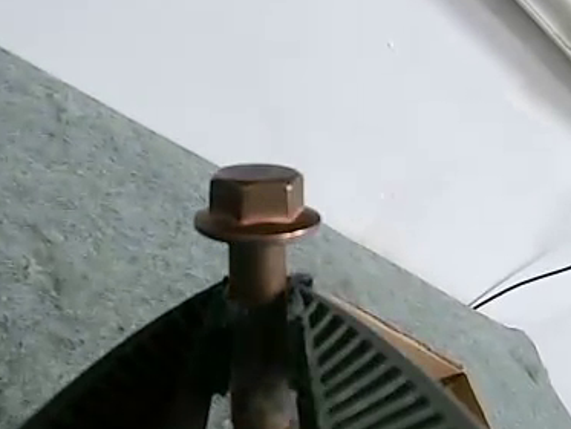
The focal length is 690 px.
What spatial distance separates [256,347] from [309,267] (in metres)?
0.410

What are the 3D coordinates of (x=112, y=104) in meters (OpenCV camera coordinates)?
(-0.122, -0.077, 0.480)

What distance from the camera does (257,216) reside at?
116 millimetres

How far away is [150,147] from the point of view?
47.7cm

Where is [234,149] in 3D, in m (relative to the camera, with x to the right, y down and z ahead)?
(-0.039, -0.051, 0.535)

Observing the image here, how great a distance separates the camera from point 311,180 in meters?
0.578

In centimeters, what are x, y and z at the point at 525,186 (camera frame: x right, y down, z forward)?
(22.4, -2.7, 65.4)

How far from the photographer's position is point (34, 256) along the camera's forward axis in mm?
317

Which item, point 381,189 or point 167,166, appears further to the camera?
point 381,189

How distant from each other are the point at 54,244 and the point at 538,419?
49.3cm

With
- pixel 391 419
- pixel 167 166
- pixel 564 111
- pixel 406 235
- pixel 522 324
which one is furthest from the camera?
pixel 522 324

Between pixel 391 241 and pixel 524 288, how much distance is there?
193 mm

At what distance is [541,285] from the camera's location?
0.757 m

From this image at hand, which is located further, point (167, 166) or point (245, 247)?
point (167, 166)

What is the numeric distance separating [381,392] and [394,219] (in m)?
0.542

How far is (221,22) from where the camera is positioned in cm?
46.3

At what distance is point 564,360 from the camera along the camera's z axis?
2.840ft

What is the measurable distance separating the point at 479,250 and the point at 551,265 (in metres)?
0.103

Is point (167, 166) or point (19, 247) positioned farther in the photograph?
point (167, 166)

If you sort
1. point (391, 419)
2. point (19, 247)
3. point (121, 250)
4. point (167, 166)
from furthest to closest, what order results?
point (167, 166)
point (121, 250)
point (19, 247)
point (391, 419)

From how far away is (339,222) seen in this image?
24.35 inches

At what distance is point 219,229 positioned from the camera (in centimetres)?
11.5

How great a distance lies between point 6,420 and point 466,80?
0.431m
